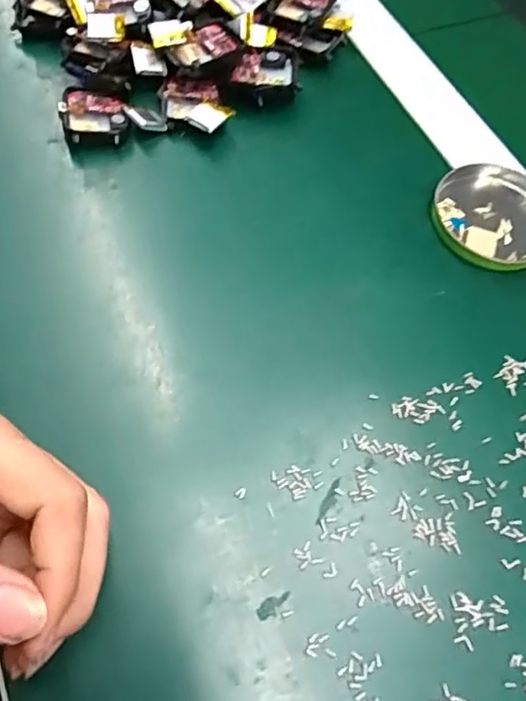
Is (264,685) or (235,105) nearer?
(264,685)

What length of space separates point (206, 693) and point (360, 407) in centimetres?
12.9

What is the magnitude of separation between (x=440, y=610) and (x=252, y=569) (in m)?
0.07

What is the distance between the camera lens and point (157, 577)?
0.778ft

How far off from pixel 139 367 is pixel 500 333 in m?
0.18

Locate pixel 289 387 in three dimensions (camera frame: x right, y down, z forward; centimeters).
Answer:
(1.2, 1.7, 27.6)

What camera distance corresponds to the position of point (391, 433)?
0.27 m

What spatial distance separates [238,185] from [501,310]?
156 mm

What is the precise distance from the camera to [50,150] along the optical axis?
31.6 centimetres

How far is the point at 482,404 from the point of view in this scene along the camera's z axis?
28.0cm

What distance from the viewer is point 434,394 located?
0.28 m

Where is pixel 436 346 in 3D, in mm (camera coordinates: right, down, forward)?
(84, -3, 290)

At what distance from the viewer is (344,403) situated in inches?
10.75

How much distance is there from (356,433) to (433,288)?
0.09 m

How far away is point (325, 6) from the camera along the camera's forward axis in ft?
1.20

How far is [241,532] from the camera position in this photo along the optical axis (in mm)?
246

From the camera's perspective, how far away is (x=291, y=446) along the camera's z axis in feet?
0.86

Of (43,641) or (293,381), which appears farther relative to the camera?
(293,381)

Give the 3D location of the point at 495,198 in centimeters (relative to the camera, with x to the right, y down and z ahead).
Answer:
(13.1, -8.7, 33.1)

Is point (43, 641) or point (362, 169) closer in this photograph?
point (43, 641)

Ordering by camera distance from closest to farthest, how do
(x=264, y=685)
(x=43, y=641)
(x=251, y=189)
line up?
(x=43, y=641)
(x=264, y=685)
(x=251, y=189)

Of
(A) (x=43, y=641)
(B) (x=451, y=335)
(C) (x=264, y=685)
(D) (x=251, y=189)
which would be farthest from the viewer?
(D) (x=251, y=189)
